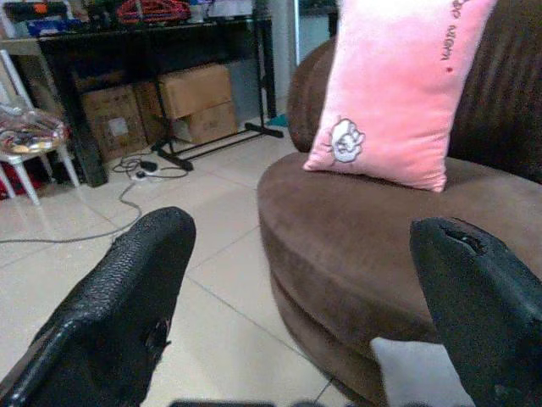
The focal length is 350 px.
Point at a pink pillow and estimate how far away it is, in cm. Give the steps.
Pixel: (405, 52)
Opposite edges: (332, 69), (458, 98)
Span in the image = √((458 - 332)² + (98 - 69)²) = 129 px
Physical span ≈ 23.9 cm
Depth = focal length × physical span / span in the image = 350 × 23.9 / 129 = 64.8 cm
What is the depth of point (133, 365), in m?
0.066
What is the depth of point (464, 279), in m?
0.076
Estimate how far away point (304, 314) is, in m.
0.707
